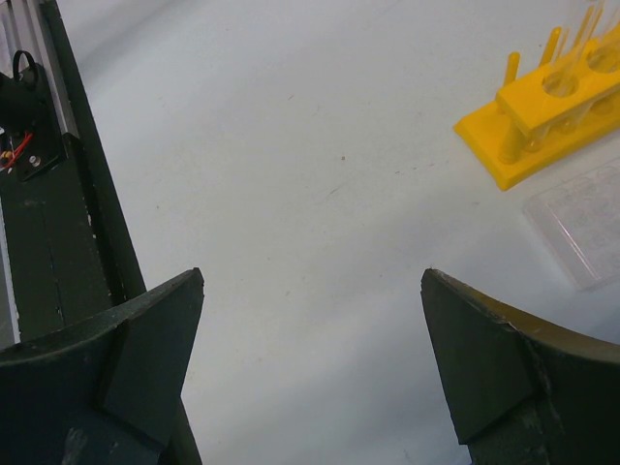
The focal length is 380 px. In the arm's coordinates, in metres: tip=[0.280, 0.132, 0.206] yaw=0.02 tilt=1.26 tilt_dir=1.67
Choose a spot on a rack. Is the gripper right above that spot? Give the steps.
Rack: pixel (538, 121)
Going straight down, the gripper lands at: (367, 331)
Offset right in the picture ≈ 0.130 m
Offset up in the picture ≈ 0.121 m
Picture right, in the arm's axes = (cos(yaw), sin(yaw)) = (cos(0.02), sin(0.02)) = (1.000, 0.020)
Picture up, in the arm's axes = (-sin(yaw), cos(yaw)) = (-0.020, 1.000)
Move = offset right × picture right + offset up × picture up = 0.130 × (1.000, 0.020) + 0.121 × (-0.020, 1.000) = (0.128, 0.124) m
New position = tip + move = (0.280, 0.132) + (0.128, 0.124) = (0.408, 0.256) m
Distance to move = √(0.128² + 0.124²) = 0.178 m
Lined up (within 0.02 m)? 0.178 ≥ 0.02, so no
